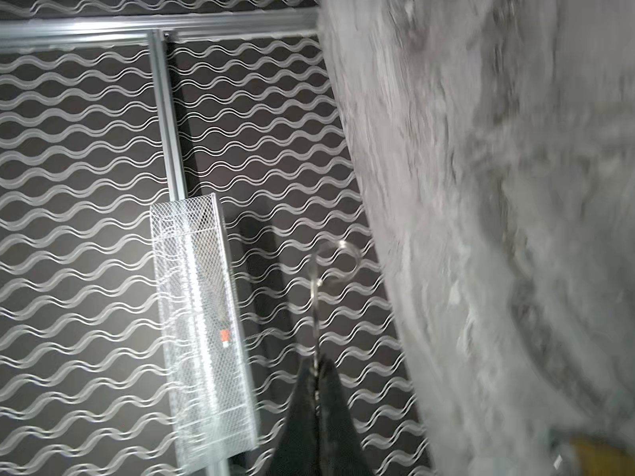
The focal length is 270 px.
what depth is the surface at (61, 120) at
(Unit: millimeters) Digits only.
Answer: 579
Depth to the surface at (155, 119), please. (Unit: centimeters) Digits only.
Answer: 61.3
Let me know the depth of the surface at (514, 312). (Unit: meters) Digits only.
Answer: 0.280
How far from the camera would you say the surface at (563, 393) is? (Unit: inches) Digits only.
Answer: 9.8
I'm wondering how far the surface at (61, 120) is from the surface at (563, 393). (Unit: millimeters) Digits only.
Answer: 934
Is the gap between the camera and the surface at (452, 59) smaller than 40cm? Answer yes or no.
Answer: Yes.
